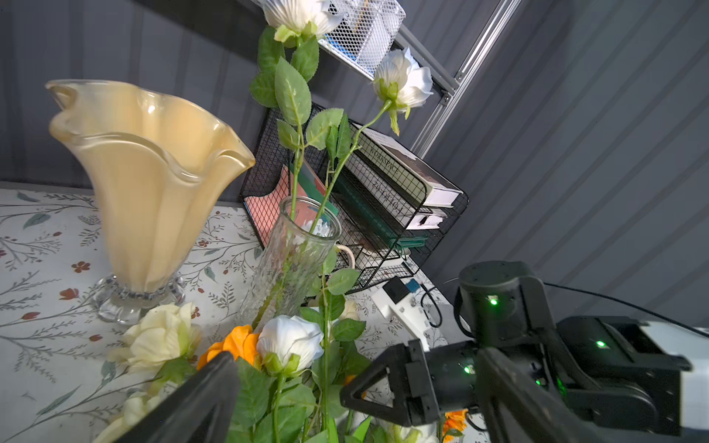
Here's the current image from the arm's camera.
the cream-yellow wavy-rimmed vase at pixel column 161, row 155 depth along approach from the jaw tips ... 125 mm
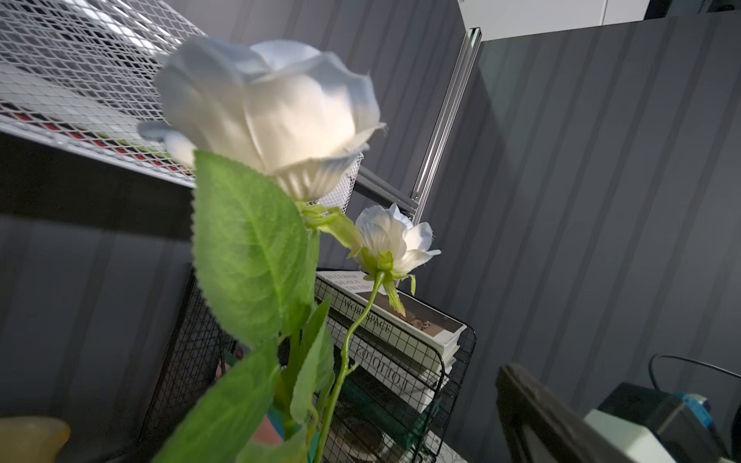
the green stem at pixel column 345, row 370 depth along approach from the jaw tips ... 92 mm
